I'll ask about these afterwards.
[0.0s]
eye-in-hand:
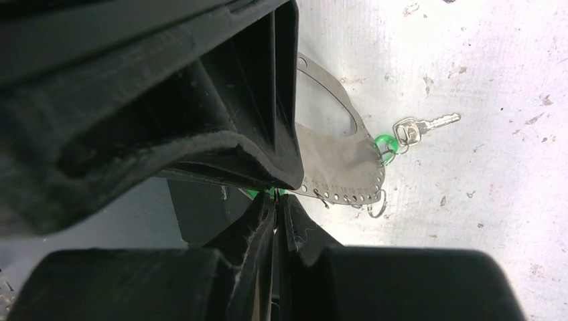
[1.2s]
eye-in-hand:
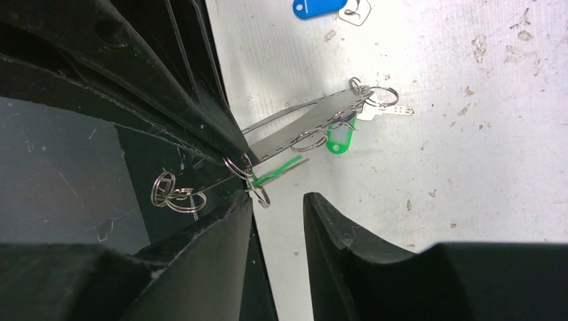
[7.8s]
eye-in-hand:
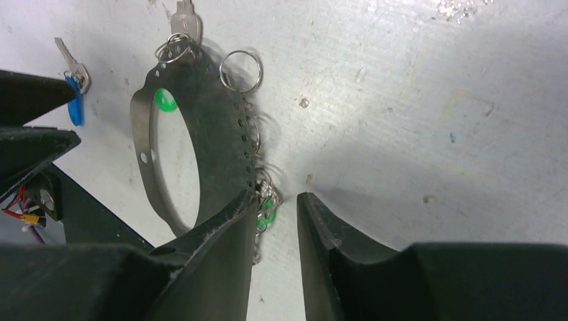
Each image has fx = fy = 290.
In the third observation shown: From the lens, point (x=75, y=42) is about 10 in away.
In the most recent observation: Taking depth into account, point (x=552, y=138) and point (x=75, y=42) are 13 in apart.
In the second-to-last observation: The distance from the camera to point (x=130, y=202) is 13 in.
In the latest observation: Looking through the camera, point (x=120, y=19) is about 8 in away.
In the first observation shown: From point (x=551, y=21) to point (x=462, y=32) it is 2 in.
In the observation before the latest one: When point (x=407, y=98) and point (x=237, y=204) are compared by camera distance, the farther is point (x=407, y=98).
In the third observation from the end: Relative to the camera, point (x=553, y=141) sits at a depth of 9 in.
